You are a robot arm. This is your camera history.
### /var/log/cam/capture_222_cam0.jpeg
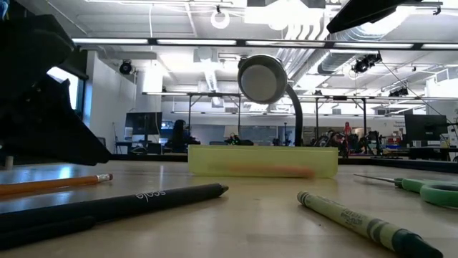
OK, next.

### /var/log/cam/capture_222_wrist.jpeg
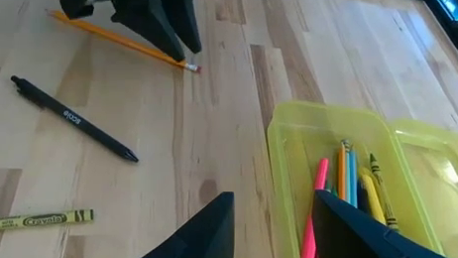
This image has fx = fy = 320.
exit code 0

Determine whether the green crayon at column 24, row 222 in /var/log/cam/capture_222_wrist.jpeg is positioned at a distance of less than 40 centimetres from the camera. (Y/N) Y.
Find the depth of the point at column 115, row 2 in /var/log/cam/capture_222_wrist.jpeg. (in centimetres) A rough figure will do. 33 centimetres.
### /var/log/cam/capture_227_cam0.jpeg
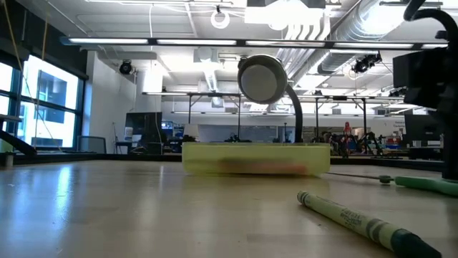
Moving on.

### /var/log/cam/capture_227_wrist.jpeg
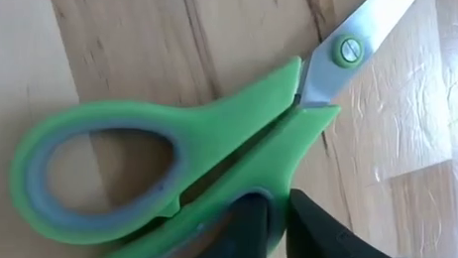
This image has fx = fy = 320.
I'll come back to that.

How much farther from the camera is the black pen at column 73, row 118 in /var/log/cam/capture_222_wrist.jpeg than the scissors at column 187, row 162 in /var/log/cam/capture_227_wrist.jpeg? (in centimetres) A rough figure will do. 21 centimetres.
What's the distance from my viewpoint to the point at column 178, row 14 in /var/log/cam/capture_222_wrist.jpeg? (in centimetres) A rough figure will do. 37 centimetres.
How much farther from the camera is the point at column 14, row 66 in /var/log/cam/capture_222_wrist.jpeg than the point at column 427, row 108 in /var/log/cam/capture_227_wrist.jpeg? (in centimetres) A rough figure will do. 20 centimetres.
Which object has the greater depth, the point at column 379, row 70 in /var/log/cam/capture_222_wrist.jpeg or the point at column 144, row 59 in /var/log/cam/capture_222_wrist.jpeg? The point at column 379, row 70 in /var/log/cam/capture_222_wrist.jpeg.
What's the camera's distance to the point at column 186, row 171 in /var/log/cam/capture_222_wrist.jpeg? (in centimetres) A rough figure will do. 30 centimetres.
